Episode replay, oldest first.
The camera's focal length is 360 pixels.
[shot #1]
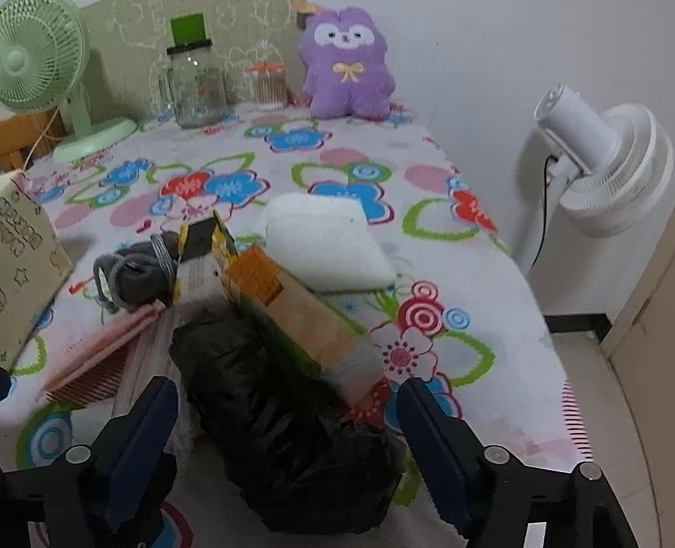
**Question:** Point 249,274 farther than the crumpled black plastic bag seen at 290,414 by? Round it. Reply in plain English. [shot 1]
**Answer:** 0.03 m farther.

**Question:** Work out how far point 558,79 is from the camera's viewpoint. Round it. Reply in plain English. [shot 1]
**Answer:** Its depth is about 0.55 m.

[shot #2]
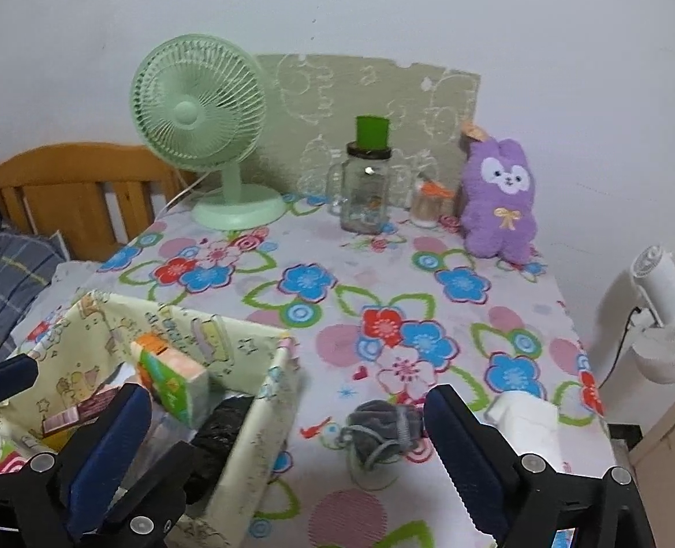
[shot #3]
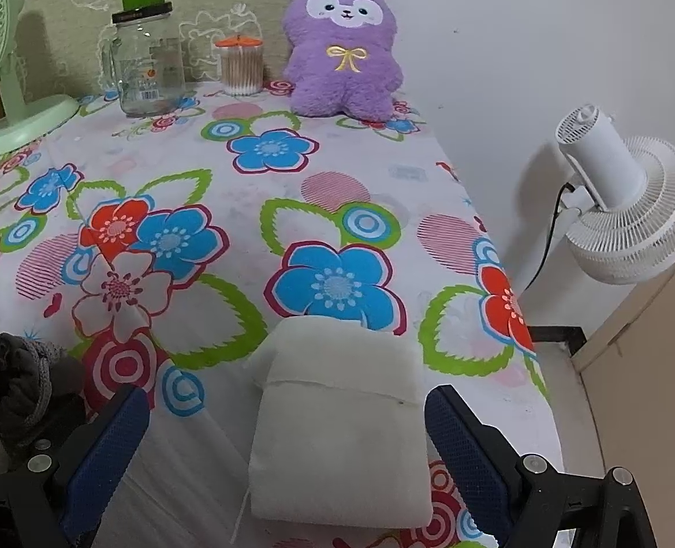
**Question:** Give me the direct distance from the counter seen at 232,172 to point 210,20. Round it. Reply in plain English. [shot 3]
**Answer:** Looks like 0.31 m.

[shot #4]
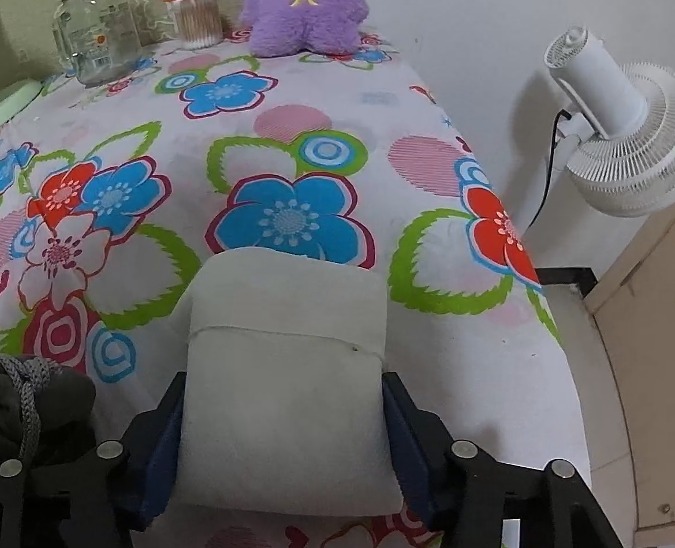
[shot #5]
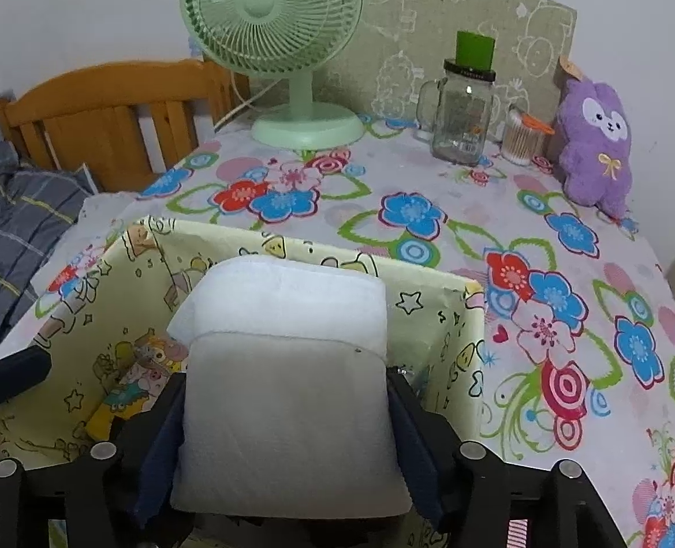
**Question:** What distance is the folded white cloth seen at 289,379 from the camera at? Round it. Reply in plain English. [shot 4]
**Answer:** The folded white cloth seen at 289,379 sits about 0.10 m away.

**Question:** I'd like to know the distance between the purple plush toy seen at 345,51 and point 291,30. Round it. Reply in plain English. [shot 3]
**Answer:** I get 0.08 m.

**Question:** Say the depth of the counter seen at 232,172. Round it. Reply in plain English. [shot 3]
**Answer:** Maybe 0.27 m.

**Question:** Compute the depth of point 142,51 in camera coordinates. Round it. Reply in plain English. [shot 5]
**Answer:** Roughly 0.55 m from the viewpoint.

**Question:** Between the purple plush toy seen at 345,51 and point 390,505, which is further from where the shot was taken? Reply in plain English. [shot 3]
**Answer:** The purple plush toy seen at 345,51 is the more distant one.

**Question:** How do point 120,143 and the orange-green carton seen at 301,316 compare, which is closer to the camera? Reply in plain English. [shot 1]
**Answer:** That's the orange-green carton seen at 301,316.

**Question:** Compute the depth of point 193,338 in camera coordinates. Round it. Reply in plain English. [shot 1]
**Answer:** About 0.12 m from the camera.

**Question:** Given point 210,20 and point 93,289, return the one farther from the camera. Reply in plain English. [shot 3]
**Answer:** That's point 210,20.

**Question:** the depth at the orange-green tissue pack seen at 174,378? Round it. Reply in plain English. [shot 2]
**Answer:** Close to 0.22 m.

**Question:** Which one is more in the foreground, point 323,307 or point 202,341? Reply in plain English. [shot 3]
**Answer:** Point 202,341 sits closer.

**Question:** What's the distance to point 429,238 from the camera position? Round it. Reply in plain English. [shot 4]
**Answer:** 0.17 m, roughly.

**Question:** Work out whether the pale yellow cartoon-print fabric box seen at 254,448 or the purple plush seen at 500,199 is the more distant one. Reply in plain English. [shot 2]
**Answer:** The purple plush is the more distant one.

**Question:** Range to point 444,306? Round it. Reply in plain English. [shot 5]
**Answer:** I'd say 0.17 m.

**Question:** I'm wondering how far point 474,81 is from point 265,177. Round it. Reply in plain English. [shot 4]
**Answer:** Looks like 0.49 m.

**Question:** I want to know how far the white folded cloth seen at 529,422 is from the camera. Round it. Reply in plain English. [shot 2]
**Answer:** 0.27 m, roughly.

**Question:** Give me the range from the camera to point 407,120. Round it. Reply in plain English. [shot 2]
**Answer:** I'd estimate 0.59 m.

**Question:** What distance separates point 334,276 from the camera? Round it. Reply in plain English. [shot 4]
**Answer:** Point 334,276 sits about 0.12 m away.

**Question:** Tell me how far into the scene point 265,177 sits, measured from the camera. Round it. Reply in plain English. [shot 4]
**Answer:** Roughly 0.19 m.

